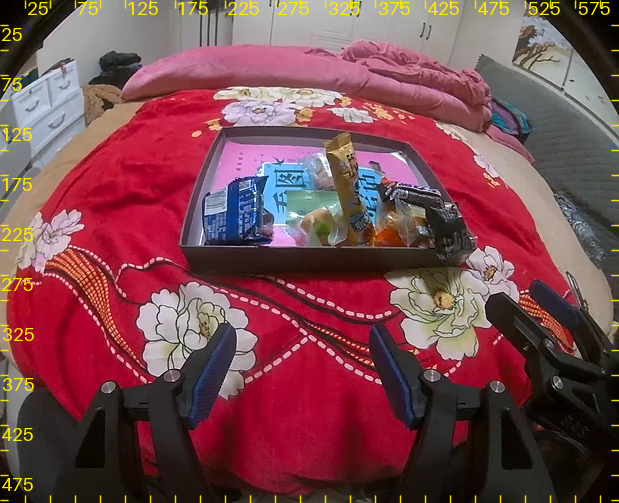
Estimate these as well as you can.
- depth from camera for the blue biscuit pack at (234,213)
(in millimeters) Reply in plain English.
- I'd say 184 mm.
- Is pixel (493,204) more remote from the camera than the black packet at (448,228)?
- yes
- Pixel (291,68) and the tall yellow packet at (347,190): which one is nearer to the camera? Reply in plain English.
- The tall yellow packet at (347,190) sits closer.
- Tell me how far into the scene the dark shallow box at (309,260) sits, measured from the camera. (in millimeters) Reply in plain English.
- It's roughly 197 mm from the lens.
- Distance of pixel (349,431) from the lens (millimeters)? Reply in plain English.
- 136 mm or so.
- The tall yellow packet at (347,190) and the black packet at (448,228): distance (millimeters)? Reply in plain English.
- My estimate is 100 mm.
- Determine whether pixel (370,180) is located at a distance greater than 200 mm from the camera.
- yes
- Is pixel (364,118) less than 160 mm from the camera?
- no
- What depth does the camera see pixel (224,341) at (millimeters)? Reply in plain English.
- Estimated at 101 mm.
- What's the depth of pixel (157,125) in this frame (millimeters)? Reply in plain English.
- I'd say 339 mm.
